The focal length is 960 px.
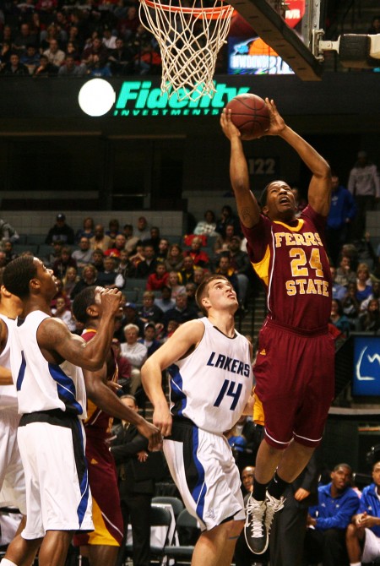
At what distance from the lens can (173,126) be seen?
23.2 metres

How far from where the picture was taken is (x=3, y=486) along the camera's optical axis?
6.73m

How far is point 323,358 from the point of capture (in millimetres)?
6098

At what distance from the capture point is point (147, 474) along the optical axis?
9656 mm

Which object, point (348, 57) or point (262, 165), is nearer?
point (348, 57)

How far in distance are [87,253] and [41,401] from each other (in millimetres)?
13493

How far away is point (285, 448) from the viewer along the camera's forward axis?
248 inches

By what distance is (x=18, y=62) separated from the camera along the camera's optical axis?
21.1 metres

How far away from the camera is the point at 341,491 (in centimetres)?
1021

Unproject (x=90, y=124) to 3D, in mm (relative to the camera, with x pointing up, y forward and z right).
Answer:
(3807, 23141, -2386)

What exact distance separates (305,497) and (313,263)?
9.41ft

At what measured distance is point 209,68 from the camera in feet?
27.0

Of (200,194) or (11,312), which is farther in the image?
(200,194)

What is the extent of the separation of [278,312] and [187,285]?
997cm

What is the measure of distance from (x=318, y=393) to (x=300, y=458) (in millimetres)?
564

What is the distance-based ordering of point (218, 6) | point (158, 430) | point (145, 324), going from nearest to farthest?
point (158, 430) < point (218, 6) < point (145, 324)

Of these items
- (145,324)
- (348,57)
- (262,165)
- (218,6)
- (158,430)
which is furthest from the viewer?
(262,165)

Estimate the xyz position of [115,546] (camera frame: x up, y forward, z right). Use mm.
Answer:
(-1726, 6293, -489)

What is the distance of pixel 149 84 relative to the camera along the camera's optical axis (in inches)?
772

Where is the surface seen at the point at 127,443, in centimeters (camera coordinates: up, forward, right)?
(-165, 991, -65)

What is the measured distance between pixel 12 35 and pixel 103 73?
11.5 ft

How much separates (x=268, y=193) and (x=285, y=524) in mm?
3206

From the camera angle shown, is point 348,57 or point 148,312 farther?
point 148,312
